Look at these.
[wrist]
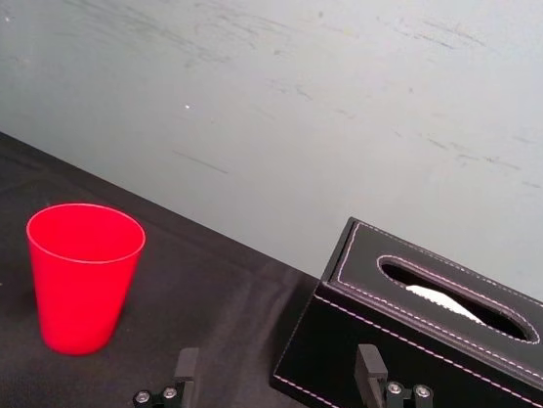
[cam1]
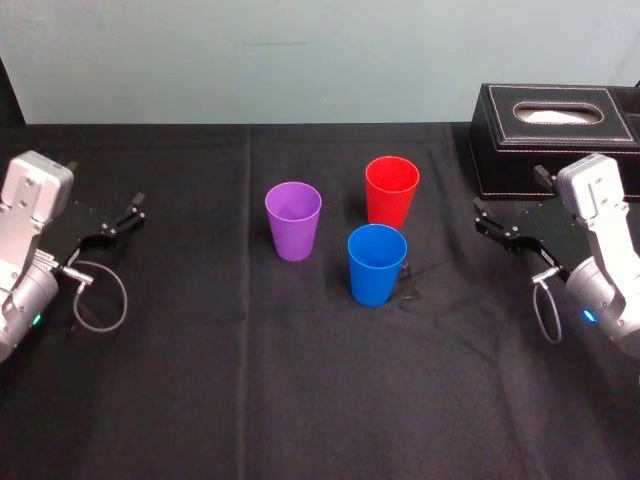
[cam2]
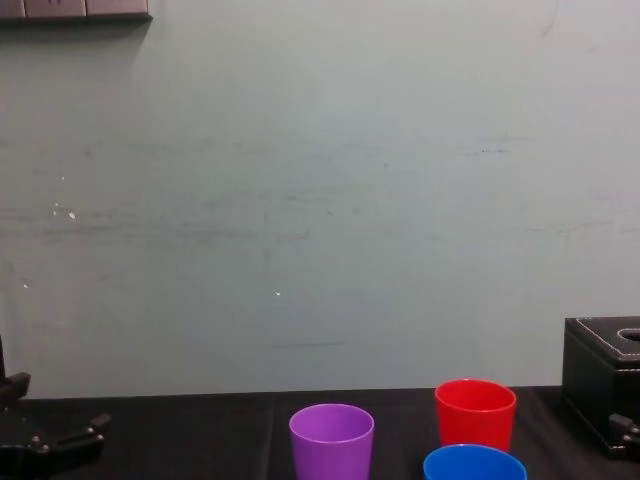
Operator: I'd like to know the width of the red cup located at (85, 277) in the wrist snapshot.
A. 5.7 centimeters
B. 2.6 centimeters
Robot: A
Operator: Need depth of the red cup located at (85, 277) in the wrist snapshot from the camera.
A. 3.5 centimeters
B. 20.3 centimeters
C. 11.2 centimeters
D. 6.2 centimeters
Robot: B
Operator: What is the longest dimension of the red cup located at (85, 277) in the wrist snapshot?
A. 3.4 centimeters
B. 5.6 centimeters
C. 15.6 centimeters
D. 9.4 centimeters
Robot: D
